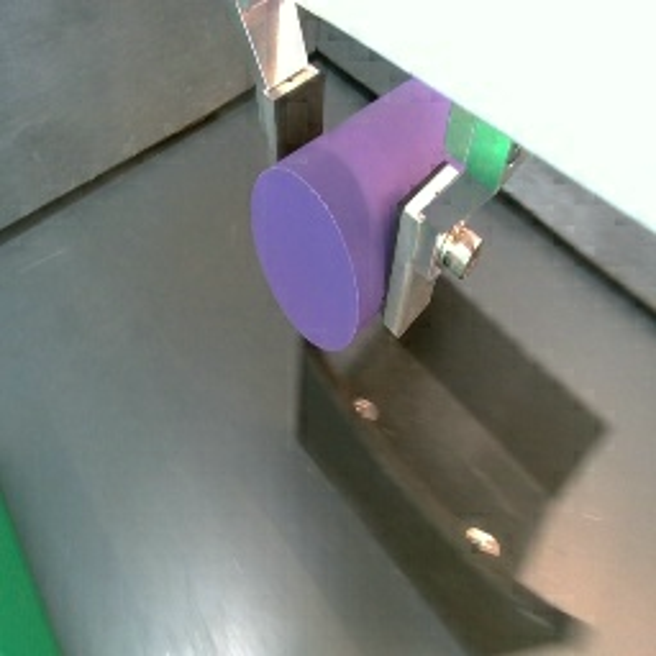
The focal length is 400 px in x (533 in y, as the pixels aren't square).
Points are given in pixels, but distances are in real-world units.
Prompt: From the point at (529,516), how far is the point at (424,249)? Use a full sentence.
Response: The point at (529,516) and the point at (424,249) are 15.4 cm apart.

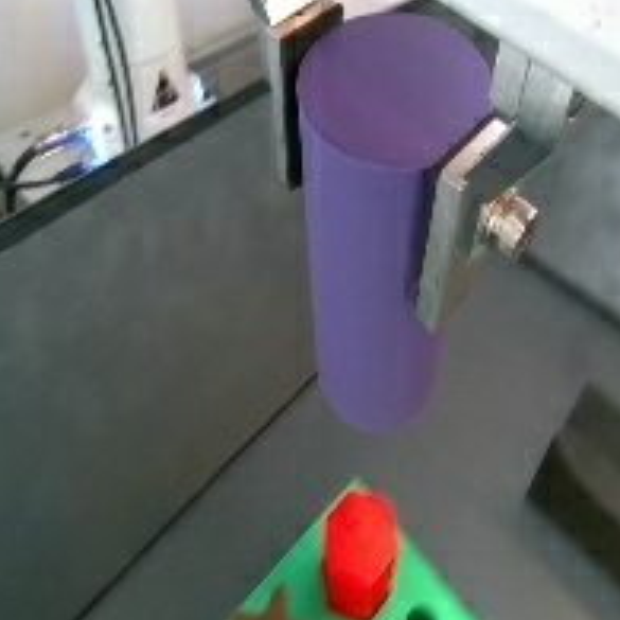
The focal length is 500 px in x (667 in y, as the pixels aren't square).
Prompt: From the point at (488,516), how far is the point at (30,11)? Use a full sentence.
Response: The point at (488,516) and the point at (30,11) are 79.8 cm apart.

